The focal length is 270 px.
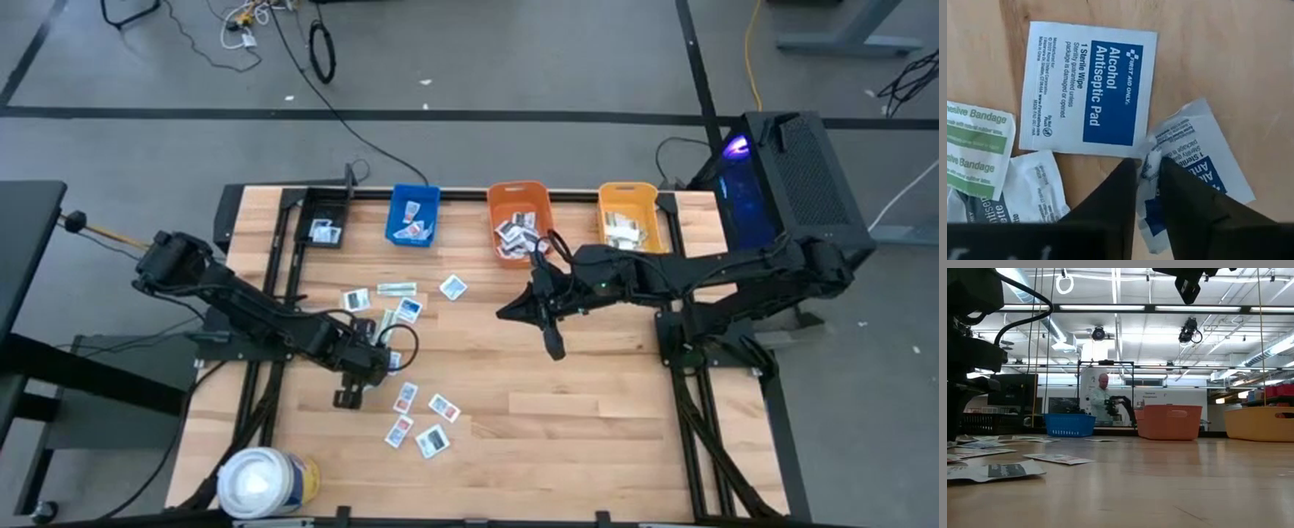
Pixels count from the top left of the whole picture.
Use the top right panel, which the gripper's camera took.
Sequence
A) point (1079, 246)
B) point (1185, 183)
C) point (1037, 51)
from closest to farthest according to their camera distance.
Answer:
point (1079, 246) → point (1185, 183) → point (1037, 51)

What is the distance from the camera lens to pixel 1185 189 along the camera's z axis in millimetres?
76

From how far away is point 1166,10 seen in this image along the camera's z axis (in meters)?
0.098

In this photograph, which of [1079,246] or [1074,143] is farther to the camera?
[1074,143]

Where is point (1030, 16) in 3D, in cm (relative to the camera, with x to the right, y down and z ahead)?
(-3.4, -4.3, 10.0)

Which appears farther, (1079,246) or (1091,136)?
(1091,136)

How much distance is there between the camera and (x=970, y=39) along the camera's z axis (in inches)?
4.03

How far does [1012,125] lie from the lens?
0.107 meters

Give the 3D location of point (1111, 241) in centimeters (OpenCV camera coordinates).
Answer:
(-0.1, 1.8, 4.4)

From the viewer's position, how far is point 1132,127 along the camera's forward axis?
0.105 metres

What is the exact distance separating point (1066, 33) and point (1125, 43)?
2.3 centimetres

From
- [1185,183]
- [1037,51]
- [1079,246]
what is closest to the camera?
[1079,246]

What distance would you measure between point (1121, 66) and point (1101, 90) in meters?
0.012

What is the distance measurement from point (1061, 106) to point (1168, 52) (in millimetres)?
46

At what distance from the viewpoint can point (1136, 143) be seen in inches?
4.19

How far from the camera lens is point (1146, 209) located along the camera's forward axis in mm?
103

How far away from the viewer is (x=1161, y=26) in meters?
0.099

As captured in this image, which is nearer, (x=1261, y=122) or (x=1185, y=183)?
(x=1185, y=183)

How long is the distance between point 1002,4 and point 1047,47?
0.023m

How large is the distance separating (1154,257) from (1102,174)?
0.145 feet

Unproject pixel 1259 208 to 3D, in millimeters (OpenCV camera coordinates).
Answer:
(58, 33, 110)

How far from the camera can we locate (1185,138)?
0.105m

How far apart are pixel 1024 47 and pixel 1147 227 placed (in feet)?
0.279
